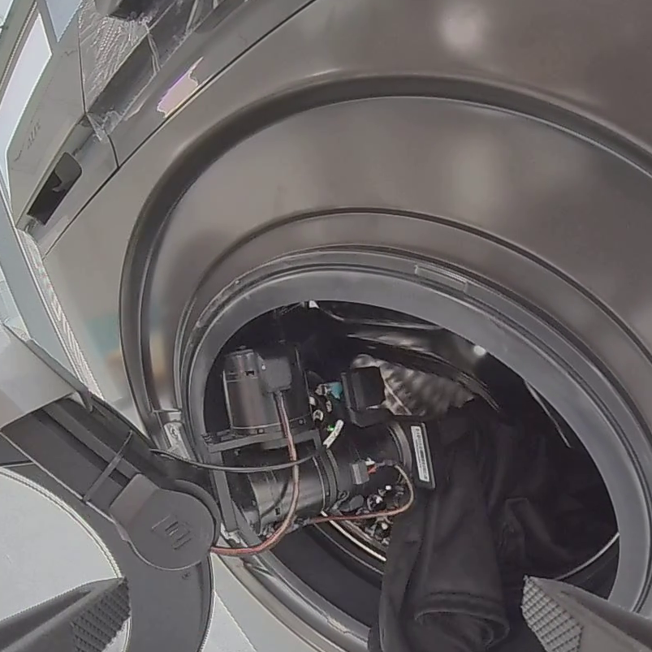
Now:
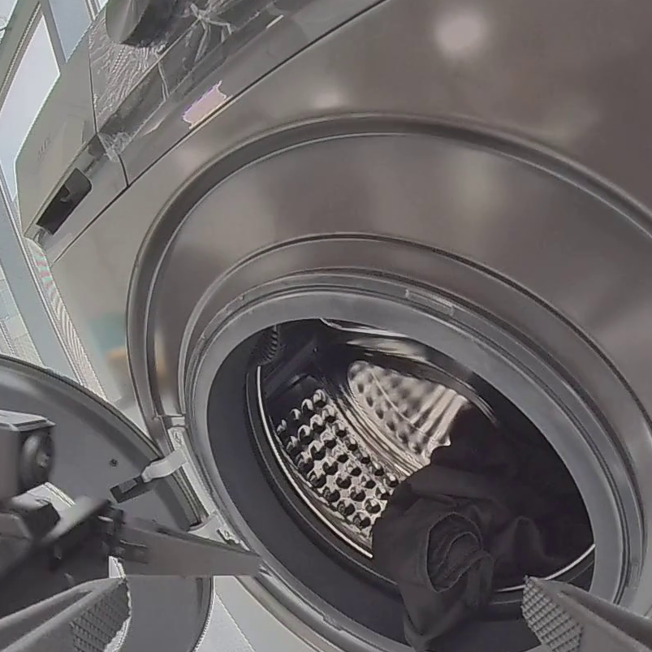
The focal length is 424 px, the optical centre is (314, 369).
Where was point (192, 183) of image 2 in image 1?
[184, 160]
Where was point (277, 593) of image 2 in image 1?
[279, 594]
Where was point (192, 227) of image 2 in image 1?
[184, 209]
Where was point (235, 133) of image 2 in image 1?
[229, 104]
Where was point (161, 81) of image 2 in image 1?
[152, 54]
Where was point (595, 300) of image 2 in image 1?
[621, 271]
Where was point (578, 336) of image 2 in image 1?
[603, 312]
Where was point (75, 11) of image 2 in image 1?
[72, 8]
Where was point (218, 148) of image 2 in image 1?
[211, 120]
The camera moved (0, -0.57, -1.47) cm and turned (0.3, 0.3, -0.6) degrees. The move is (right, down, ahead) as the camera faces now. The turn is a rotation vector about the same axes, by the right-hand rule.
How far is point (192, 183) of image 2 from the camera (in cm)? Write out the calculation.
Same point in image 1: (184, 160)
Lens distortion: too large to triangulate
Depth by eye ≈ 21.2 cm
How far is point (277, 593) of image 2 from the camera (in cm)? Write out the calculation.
Same point in image 1: (279, 594)
Lens distortion: too large to triangulate
Depth by eye ≈ 40.4 cm
